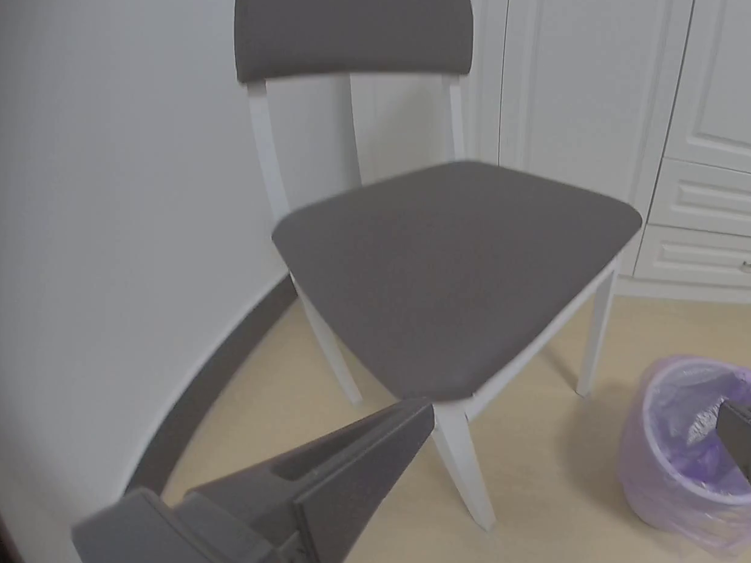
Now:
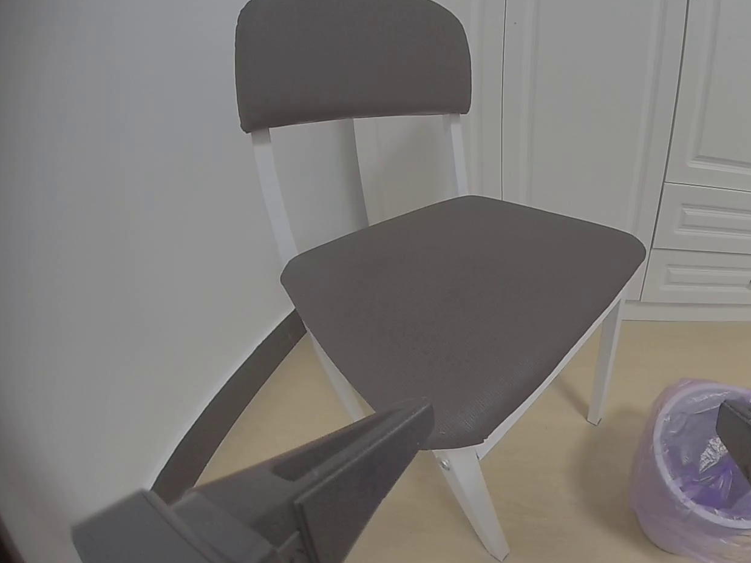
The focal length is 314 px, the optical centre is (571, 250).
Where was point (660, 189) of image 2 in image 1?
[659, 164]
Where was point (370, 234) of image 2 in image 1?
[363, 194]
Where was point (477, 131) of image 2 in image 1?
[476, 95]
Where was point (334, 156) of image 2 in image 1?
[330, 117]
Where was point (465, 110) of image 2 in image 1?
[465, 71]
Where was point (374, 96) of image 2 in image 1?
[374, 53]
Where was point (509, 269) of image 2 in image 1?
[505, 230]
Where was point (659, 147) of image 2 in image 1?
[661, 121]
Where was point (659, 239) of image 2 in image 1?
[654, 214]
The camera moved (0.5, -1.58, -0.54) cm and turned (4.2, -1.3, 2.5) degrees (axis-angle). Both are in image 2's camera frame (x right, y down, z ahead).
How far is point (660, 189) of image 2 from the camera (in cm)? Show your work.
Match in image 1: (659, 164)
Lens distortion: small
Without the rotation = (659, 164) rotated by (-4.2, 1.3, -2.5) degrees = (662, 184)
Disparity in y = 184 - 189 = -5 px, too small to triangulate
Depth ≈ 76.6 cm
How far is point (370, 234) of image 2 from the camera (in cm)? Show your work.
Match in image 1: (363, 194)
Lens distortion: too large to triangulate
Depth ≈ 39.9 cm
